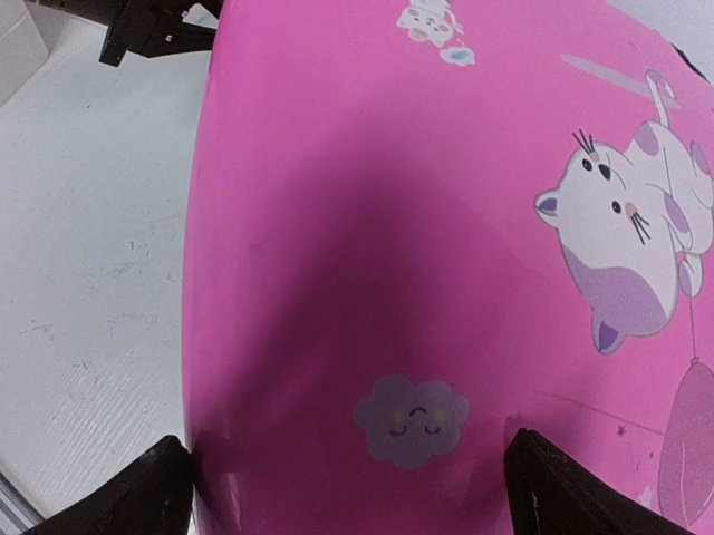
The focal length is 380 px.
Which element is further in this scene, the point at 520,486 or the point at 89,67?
the point at 89,67

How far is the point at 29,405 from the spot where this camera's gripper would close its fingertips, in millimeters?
316

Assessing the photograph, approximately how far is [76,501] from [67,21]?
0.547 metres

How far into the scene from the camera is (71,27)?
0.333 metres

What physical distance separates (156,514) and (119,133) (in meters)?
0.354

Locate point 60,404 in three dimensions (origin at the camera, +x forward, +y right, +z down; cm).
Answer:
(24.4, -24.0, 11.3)

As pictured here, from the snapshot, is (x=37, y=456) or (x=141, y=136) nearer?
(x=37, y=456)

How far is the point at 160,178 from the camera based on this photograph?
0.310 meters

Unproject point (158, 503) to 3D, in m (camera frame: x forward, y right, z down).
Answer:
(0.074, -0.047, 0.058)

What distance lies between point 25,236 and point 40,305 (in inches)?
2.81

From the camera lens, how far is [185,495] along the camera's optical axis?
85mm

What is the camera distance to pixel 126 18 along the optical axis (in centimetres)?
15.8

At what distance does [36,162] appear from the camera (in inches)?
11.32

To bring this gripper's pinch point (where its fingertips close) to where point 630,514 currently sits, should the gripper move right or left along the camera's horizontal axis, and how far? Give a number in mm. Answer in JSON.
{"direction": "right", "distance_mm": 53}

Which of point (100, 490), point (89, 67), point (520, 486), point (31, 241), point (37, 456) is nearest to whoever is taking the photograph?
point (100, 490)

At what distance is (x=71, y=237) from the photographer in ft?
0.919

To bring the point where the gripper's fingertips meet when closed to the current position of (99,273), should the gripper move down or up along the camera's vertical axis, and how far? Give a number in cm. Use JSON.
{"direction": "up", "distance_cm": 4.7}

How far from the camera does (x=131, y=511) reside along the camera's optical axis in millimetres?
61

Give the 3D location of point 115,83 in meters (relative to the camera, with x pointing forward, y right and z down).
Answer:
(0.326, -0.250, -0.199)

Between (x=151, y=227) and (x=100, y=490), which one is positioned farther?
(x=151, y=227)

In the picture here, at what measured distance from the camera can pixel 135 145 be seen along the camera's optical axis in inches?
12.33

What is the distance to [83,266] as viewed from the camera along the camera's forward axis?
27.7 centimetres

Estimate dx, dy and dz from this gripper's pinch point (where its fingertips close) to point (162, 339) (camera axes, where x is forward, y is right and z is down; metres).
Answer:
(0.184, -0.149, 0.005)

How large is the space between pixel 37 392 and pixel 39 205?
17.3 centimetres

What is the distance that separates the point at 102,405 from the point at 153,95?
0.977 ft

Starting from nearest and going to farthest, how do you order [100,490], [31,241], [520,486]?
[100,490] < [520,486] < [31,241]
